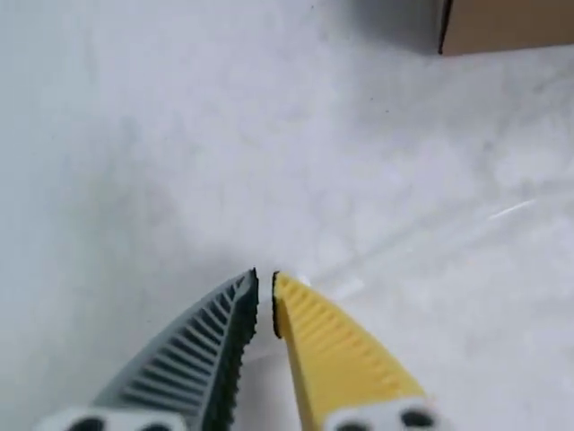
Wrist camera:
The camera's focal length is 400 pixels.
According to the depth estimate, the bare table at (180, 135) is 6.8 inches from the camera.
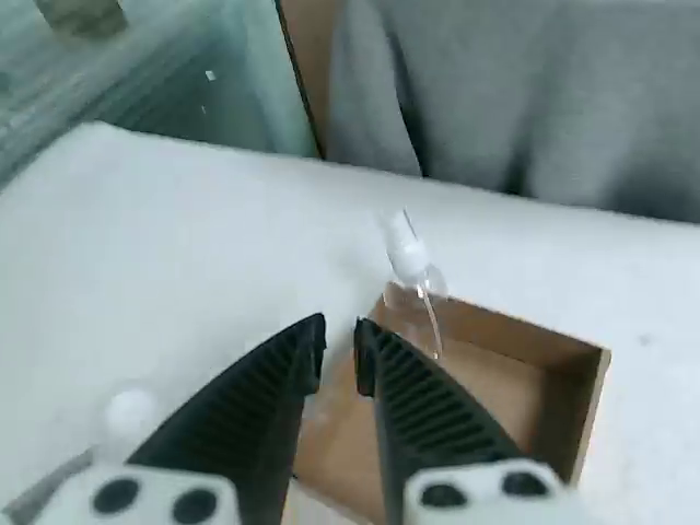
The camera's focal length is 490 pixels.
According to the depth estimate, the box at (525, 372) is 14.9 inches from the camera.
